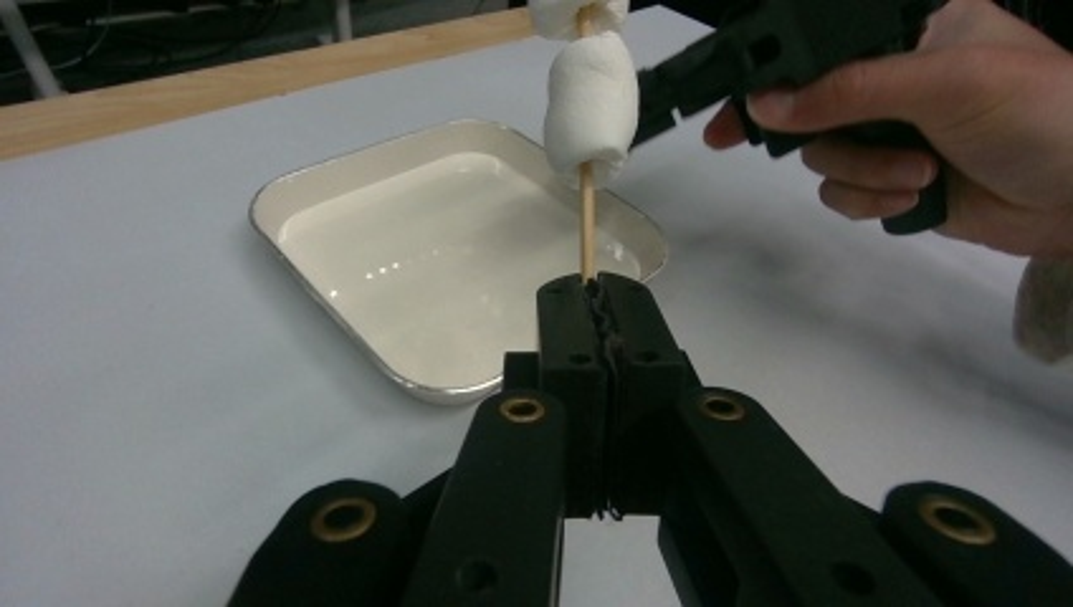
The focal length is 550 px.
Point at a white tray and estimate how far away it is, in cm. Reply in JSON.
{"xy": [418, 228], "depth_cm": 27.1}
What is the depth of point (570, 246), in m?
0.276
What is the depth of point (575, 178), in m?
0.159
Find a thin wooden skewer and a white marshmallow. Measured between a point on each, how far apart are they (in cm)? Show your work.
Thin wooden skewer: pixel (583, 173), depth ≈ 15.3 cm
White marshmallow: pixel (590, 120), depth ≈ 14.2 cm
Gap in the image plane ≈ 1.1 cm
Depth gap = 15.3 - 14.2 = 1.1 cm
Total distance = √(gap in the image plane² + depth gap²) = √(1.1² + 1.1²) = 1.6 cm
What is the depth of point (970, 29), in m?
0.185
